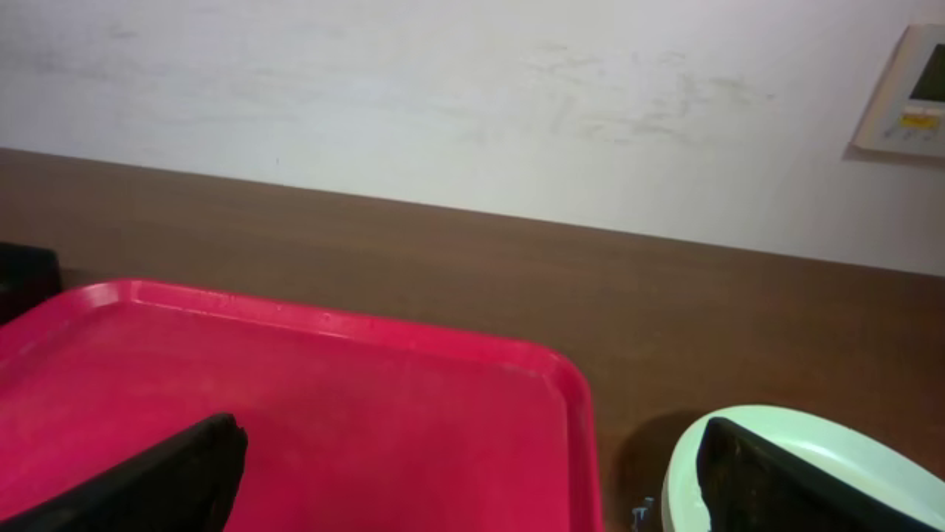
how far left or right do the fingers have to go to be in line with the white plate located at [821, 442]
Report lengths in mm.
212 mm to the right

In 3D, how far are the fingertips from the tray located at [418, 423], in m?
0.231 m

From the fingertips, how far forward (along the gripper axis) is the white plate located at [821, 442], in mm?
145 mm

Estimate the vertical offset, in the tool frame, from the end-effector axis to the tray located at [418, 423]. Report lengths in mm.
153 mm down

